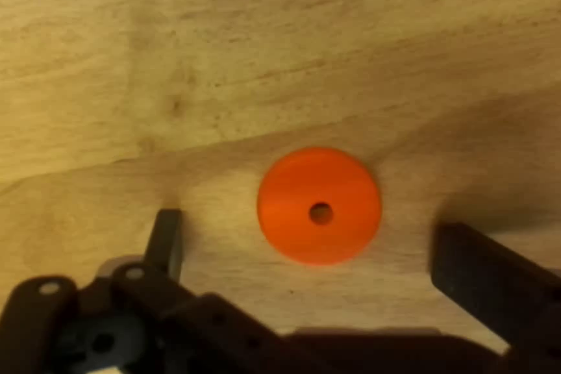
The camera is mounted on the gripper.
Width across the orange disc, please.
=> Maybe 3.6 cm.
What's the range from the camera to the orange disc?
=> The orange disc sits about 14.0 cm away.
